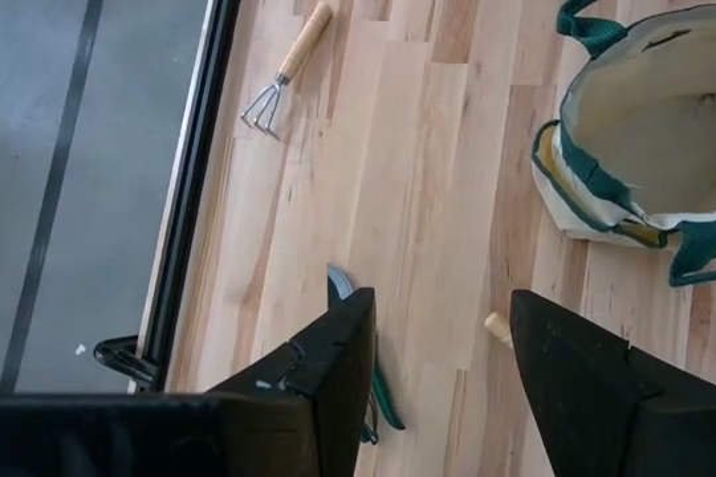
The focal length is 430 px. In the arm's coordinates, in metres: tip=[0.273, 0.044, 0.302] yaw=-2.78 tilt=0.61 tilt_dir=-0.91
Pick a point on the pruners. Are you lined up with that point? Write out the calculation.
Pruners: at (383, 399)
Going straight down, the gripper lands at: (486, 335)
Error right in the picture ~ -0.097 m
Error up in the picture ~ -0.058 m
Picture right, in the arm's axes = (cos(yaw), sin(yaw)) = (cos(-2.78), sin(-2.78)) = (-0.935, -0.354)
Picture up, in the arm's axes = (-sin(yaw), cos(yaw)) = (0.354, -0.935)
Move = error right * picture right + error up * picture up = -0.097 * (-0.935, -0.354) + (-0.058) * (0.354, -0.935) = (0.070, 0.089) m
New position = tip + move = (0.273, 0.044) + (0.070, 0.089) = (0.343, 0.133) m
Length of the move = sqrt(0.070**2 + 0.089**2) = 0.113 m
Lined up (within 0.02 m)? 0.113 >= 0.02, so no
